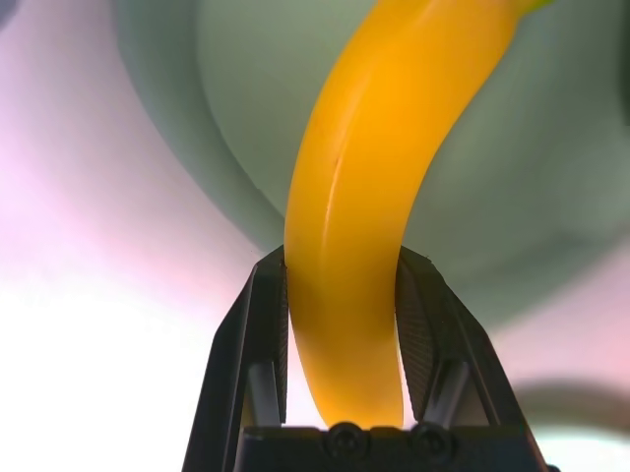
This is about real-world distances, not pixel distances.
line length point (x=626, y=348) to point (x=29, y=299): 29.1 cm
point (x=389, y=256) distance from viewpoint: 11.0 cm
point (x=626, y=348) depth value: 18.5 cm
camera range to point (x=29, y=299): 18.7 cm
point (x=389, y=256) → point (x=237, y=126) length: 8.9 cm
